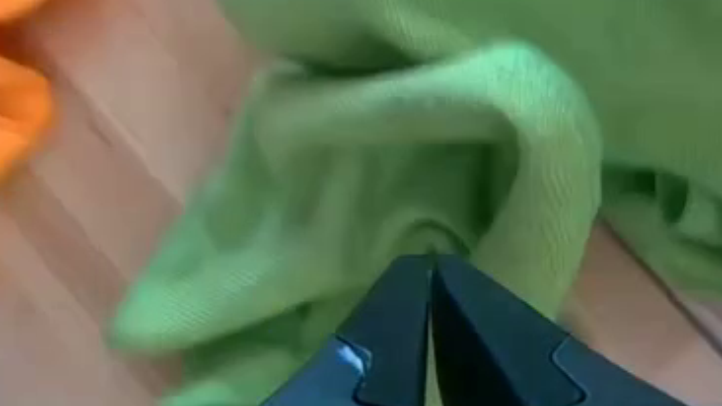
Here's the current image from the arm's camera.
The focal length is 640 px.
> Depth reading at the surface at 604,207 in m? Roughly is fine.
about 0.24 m
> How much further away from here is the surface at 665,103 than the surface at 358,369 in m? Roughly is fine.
about 0.12 m
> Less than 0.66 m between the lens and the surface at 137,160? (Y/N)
Y
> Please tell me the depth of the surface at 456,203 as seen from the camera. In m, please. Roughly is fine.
about 0.23 m
